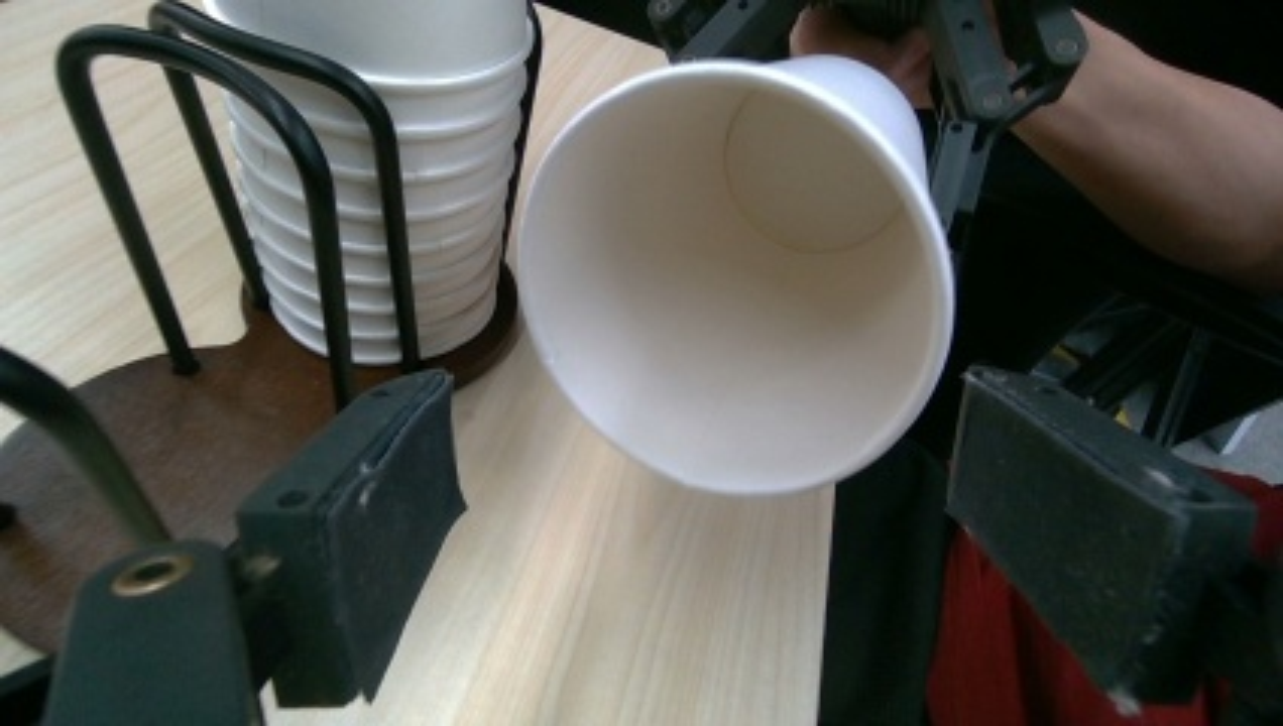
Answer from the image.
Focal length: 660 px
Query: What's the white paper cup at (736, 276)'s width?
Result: about 84 mm
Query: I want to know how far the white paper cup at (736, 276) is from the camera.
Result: about 189 mm
